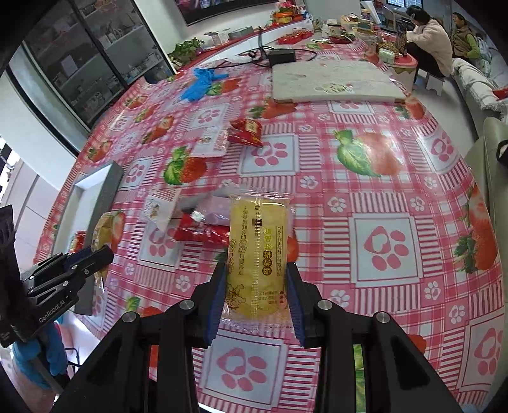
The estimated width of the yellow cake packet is 3.6 centimeters.
